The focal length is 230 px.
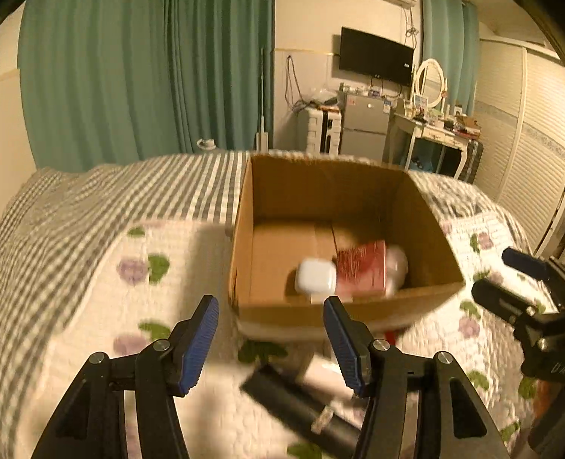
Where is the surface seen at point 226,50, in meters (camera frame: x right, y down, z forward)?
(-0.468, -1.615, 1.562)

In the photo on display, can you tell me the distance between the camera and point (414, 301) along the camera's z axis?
16.4cm

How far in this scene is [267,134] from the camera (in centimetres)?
207.6

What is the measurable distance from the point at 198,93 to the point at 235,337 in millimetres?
2204

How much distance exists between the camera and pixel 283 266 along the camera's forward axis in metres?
0.294

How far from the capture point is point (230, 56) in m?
1.591

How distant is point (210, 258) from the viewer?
0.929ft

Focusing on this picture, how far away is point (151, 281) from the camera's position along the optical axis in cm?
24.4

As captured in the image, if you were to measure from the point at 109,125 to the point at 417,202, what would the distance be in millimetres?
1400

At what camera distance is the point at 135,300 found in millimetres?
219

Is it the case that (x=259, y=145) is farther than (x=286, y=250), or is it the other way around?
(x=259, y=145)

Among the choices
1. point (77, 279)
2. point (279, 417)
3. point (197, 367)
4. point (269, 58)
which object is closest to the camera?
point (197, 367)

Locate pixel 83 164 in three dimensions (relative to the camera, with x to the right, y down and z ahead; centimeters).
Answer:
(-97.2, -34.2, 79.3)

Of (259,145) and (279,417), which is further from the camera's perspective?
(259,145)

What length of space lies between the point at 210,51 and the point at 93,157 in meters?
1.455

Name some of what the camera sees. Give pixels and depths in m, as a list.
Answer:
- white bottle (398,264): 0.266 m
- open cardboard box (421,225): 0.253 m
- red patterned case (361,265): 0.271 m
- pale rounded earbud case (313,276): 0.264 m
- bed (71,246): 0.219 m

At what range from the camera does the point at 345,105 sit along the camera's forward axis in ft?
5.073

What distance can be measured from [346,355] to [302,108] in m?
2.041
